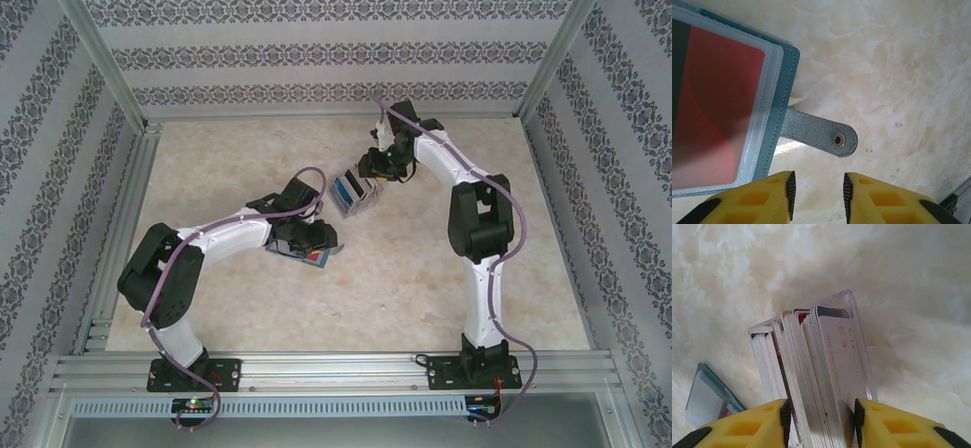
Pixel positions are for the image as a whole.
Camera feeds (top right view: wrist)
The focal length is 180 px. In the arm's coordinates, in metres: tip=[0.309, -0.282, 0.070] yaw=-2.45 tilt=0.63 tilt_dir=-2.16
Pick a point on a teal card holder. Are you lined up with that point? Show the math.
Teal card holder: pixel (786, 70)
Going straight down, the gripper lands at: (777, 142)
Gap right in the image ≈ 0.006 m
Gap up in the image ≈ 0.052 m
Image right, in the arm's axes = (cos(yaw), sin(yaw)) = (cos(-2.45), sin(-2.45)) = (-0.770, -0.638)
Image up, in the arm's axes = (-sin(yaw), cos(yaw)) = (0.638, -0.770)
Move = gap right · image right + gap up · image up = 0.006 · (-0.770, -0.638) + 0.052 · (0.638, -0.770) = (0.029, -0.044) m
Goal = tip + move = (0.309, -0.282) + (0.029, -0.044) = (0.338, -0.326) m
Length of the move = √(0.029² + (-0.044)²) = 0.053 m
Lined up (within 0.02 m)? 0.053 ≥ 0.02, so no
